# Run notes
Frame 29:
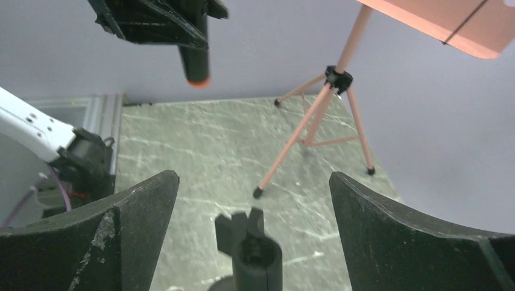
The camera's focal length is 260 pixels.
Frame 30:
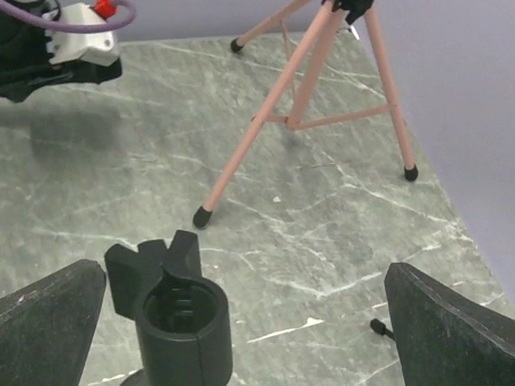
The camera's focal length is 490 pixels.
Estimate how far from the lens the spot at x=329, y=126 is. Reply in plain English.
In camera coordinates, the spot at x=329, y=126 has a depth of 78.6 cm.
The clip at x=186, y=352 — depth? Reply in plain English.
The clip at x=186, y=352 appears at a camera distance of 21.1 cm.
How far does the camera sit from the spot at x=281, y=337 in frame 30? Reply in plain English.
The distance from the camera to the spot at x=281, y=337 in frame 30 comes out to 57.7 cm.
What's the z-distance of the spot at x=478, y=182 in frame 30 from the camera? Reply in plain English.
The distance from the camera to the spot at x=478, y=182 in frame 30 is 70.5 cm.
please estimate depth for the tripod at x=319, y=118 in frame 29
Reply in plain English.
The distance from the camera to the tripod at x=319, y=118 in frame 29 comes out to 64.6 cm.
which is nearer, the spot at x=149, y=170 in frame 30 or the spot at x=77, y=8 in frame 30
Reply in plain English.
Of the two, the spot at x=149, y=170 in frame 30 and the spot at x=77, y=8 in frame 30, the one nearest the camera is the spot at x=77, y=8 in frame 30.
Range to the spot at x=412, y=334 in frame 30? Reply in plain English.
The spot at x=412, y=334 in frame 30 sits 12.2 cm from the camera.
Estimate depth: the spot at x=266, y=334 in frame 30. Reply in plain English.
The spot at x=266, y=334 in frame 30 sits 57.6 cm from the camera.
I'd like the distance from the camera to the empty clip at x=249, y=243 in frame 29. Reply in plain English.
The empty clip at x=249, y=243 in frame 29 has a depth from the camera of 24.8 cm.
